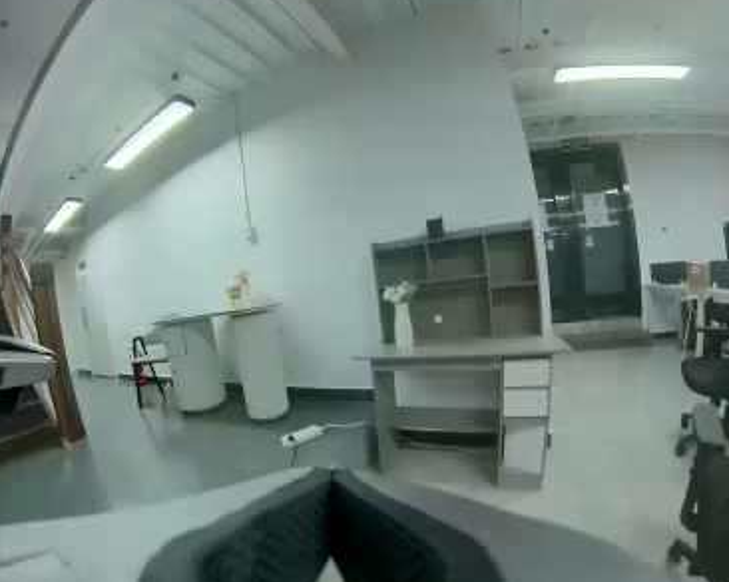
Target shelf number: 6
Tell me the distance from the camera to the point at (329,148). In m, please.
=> 1.98
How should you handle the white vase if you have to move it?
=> Grip it gently around its body and keep it upright so that it doesn't tip over.
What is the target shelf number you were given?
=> The target shelf number is 6.
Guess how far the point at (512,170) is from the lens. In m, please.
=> 1.61
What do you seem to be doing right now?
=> Looking around an office
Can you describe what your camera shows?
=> An office-like room with a grey desk with shelves, a curved counter against a white wall, some chairs, a dark door and bright ceiling lights.
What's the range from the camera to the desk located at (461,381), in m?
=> 1.70
